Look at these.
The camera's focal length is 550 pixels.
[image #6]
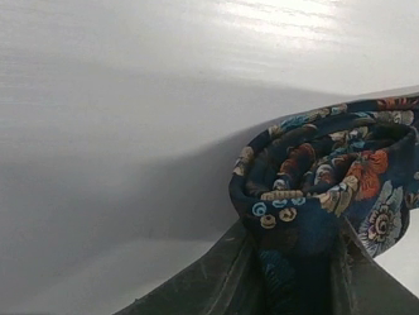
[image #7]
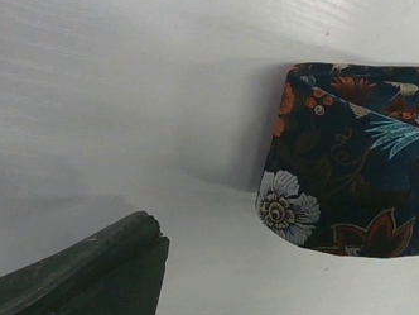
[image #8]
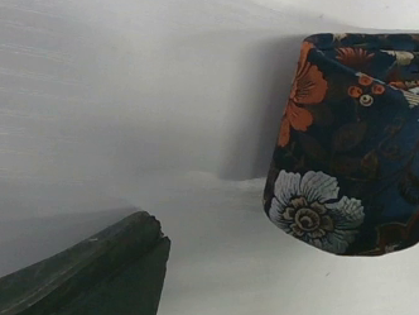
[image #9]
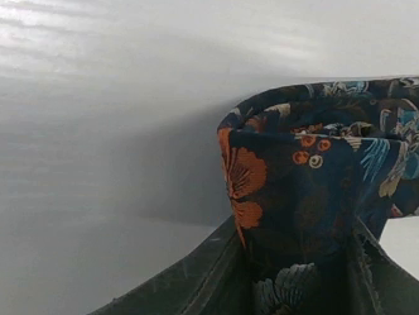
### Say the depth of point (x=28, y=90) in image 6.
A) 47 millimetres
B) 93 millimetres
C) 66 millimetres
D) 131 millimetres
D)

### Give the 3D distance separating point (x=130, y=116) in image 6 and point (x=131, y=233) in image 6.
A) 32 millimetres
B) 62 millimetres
A)

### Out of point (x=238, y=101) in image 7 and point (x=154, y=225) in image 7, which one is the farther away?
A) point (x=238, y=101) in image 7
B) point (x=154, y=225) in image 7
A)

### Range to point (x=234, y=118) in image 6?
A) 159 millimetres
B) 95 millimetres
A)

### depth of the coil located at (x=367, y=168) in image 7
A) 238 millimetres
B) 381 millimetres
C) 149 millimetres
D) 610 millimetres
C)

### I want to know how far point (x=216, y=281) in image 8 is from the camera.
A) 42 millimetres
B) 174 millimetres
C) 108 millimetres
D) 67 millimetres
B)

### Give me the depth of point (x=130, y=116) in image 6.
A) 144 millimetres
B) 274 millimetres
A)

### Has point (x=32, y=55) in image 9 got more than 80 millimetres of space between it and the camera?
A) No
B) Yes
B)

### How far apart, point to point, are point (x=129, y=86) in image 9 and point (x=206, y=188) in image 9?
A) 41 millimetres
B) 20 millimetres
A)

